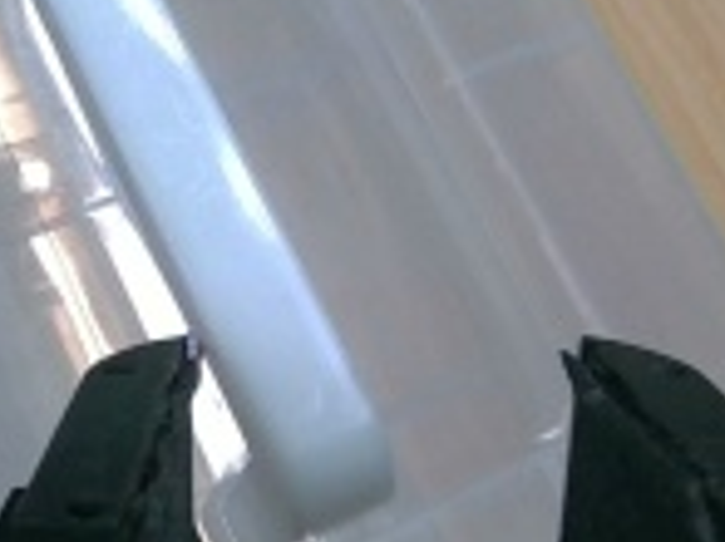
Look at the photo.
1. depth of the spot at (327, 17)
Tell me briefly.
It's about 398 millimeters away.
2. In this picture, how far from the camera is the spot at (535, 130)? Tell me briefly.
Around 404 millimeters.
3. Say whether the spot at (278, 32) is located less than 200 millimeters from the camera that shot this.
No.
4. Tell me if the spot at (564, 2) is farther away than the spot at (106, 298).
Yes.
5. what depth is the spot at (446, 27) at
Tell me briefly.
Roughly 411 millimeters from the viewpoint.
